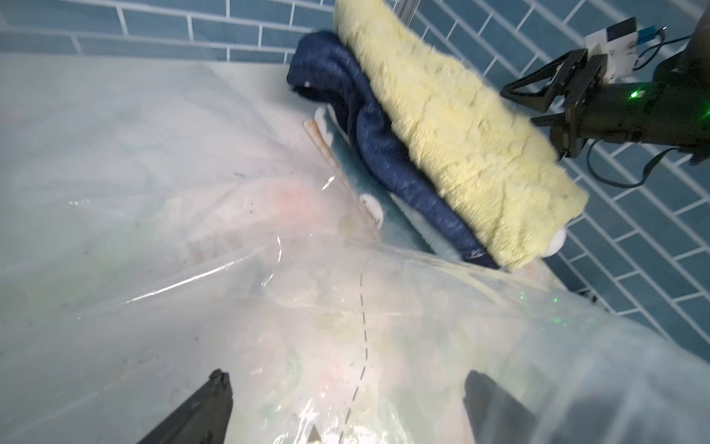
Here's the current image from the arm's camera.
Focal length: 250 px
Q1. Is the dark blue blanket at column 324, row 63 positioned to the left or right of the gripper in this frame? Tell me briefly.
A1. Pretty sure it's left.

Q2. How much more forward travel do the fingers need to be level with the yellow blanket at column 486, row 159, in mm? No need to be exact. Tell me briefly.
A2. Roughly 211 mm ahead of the tips.

Q3. I want to know how far the dark blue blanket at column 324, row 63 is from the camera. Use mm. No need to be exact. Tell me briefly.
A3. About 289 mm from the camera.

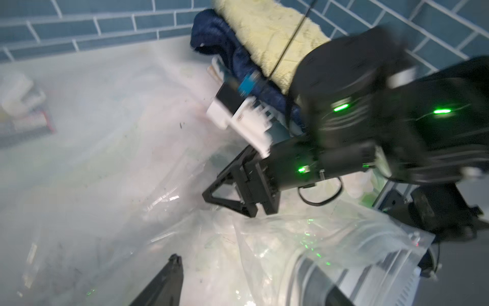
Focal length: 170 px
Q4. Is the dark blue blanket at column 213, row 39 positioned to the left or right of the gripper in this frame? Tell me briefly.
A4. Pretty sure it's left.

Q5. How much more forward travel do the fingers need to be level with the dark blue blanket at column 213, row 39, in mm? No need to be exact. Tell me briefly.
A5. Roughly 367 mm ahead of the tips.

